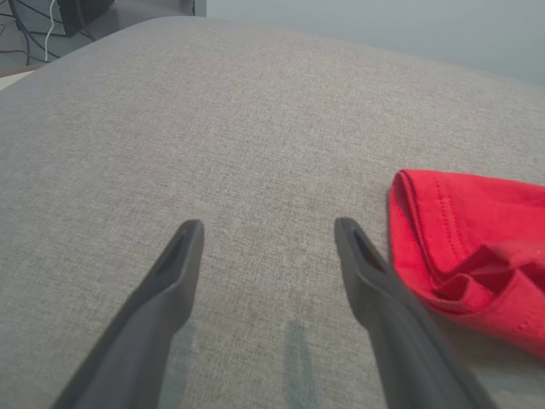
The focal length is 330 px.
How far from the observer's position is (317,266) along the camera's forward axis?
0.164 meters

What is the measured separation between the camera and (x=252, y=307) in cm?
15.1

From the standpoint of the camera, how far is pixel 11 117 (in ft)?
0.745

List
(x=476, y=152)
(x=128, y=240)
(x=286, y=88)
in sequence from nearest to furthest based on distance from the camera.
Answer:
(x=128, y=240) → (x=476, y=152) → (x=286, y=88)

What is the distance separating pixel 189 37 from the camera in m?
0.348

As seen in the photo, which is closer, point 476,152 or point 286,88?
point 476,152

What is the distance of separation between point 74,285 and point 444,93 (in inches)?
12.48

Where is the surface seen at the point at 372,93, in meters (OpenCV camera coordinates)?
(0.085, -0.095, 0.276)

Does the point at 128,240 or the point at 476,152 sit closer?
the point at 128,240

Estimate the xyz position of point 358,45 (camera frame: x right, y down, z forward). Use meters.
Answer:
(0.101, -0.188, 0.374)

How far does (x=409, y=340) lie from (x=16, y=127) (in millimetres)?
266

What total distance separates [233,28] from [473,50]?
47.4 cm

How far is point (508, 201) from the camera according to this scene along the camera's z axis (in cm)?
18.1

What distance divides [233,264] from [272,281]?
0.067 feet

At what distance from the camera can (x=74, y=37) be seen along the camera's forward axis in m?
1.125

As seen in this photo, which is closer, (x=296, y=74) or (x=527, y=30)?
(x=296, y=74)

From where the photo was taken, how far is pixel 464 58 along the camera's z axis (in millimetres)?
598

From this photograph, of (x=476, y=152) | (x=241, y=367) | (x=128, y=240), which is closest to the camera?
(x=241, y=367)

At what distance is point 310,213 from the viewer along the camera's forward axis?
0.182 m

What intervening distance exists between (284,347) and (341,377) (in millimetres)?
25

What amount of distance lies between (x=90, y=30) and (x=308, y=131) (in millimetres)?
1385

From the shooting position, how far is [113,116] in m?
0.230

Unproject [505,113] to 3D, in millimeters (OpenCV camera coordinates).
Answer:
(203, -79, 276)
